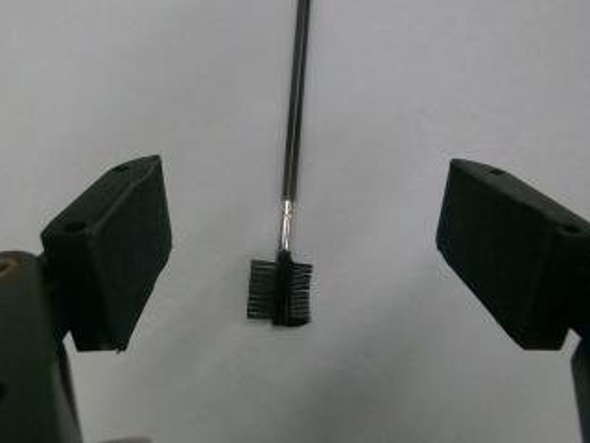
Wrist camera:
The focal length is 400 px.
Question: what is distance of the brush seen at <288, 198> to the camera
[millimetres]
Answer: It's 168mm away.

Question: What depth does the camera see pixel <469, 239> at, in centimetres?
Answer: It's roughly 10.0cm from the lens.

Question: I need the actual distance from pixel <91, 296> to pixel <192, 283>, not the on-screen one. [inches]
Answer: Approximately 3.4in.

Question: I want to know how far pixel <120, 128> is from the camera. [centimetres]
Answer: I'd estimate 17.4cm.

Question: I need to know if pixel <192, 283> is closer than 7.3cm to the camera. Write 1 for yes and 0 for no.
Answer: 0

